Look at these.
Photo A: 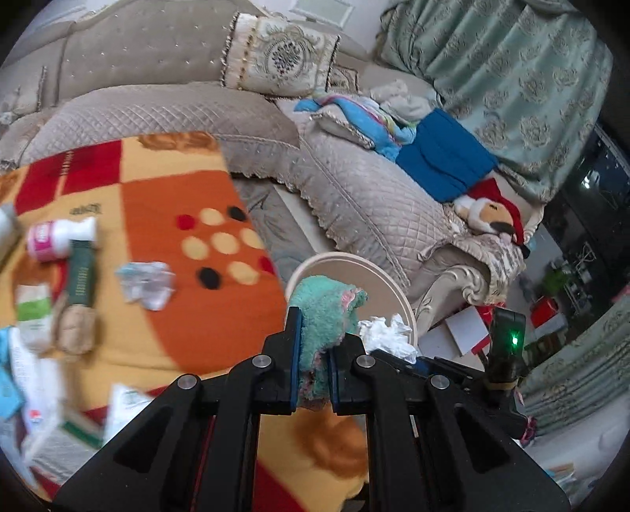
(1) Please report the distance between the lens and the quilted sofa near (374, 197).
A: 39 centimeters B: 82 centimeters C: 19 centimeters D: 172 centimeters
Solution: B
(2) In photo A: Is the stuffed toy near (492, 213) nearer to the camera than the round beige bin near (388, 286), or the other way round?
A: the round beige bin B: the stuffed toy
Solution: A
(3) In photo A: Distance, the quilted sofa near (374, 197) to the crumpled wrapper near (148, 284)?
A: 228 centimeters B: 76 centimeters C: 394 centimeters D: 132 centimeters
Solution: B
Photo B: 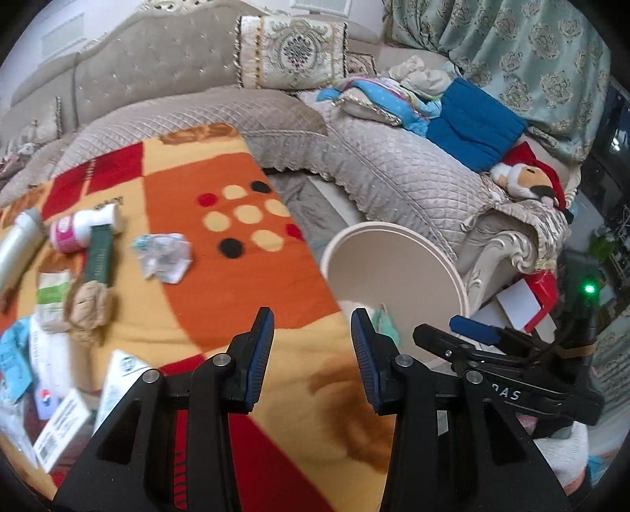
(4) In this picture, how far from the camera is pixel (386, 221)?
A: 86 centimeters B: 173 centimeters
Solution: A
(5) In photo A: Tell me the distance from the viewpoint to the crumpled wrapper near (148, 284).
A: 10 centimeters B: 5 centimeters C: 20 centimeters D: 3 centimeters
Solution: C
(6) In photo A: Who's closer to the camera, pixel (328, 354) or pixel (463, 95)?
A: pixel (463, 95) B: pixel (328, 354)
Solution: B
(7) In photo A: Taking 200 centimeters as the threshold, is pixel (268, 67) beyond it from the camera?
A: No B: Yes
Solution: A
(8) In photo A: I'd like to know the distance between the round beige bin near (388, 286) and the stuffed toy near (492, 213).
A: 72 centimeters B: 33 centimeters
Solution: A
